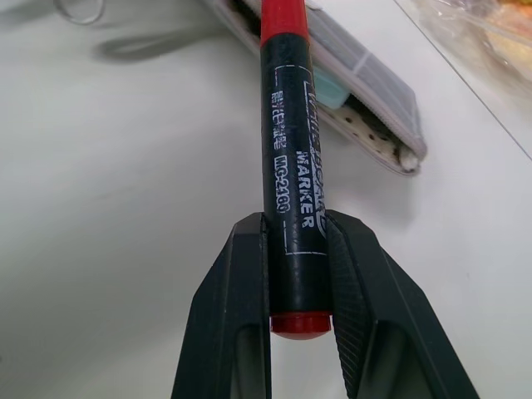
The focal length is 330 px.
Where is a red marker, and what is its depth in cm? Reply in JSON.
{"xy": [291, 166], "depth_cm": 9.2}
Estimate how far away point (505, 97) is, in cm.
29.7
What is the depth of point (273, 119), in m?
0.10
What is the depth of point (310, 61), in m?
0.11
